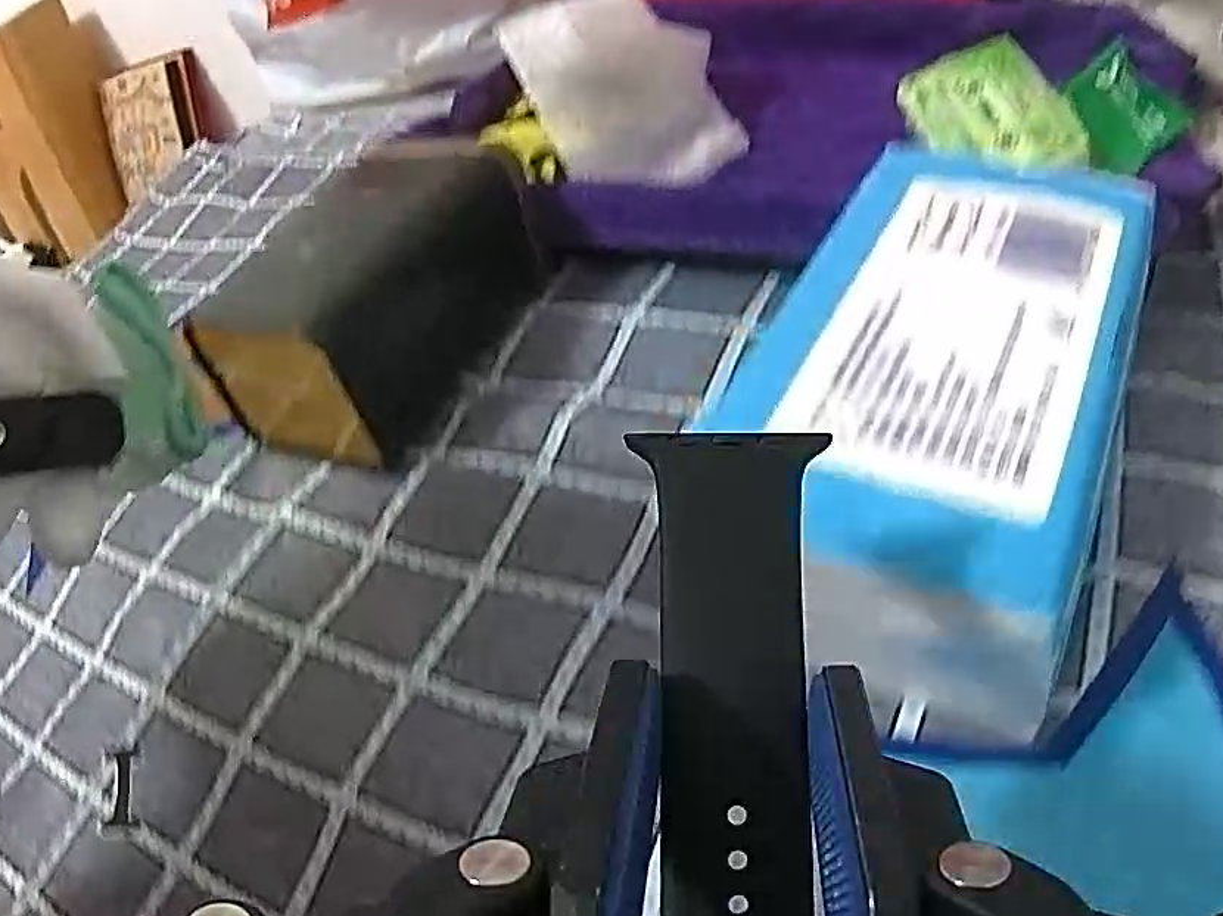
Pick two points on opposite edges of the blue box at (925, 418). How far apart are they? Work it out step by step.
Actual span ≈ 9.1 cm
Opposite edges: (739, 362), (1116, 476)
Span in pixels = √((1116 − 739)² + (476 − 362)²) = 394 px
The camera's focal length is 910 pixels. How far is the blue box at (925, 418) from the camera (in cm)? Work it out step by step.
Distance = focal length × actual span ÷ span in pixels = 910 × 9.1 ÷ 394 = 21.0 cm
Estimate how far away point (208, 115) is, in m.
0.819
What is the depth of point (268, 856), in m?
0.201
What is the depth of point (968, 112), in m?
0.331
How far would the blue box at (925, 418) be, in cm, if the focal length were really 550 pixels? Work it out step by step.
Distance = focal length × actual span ÷ span in pixels = 550 × 9.1 ÷ 394 = 12.7 cm
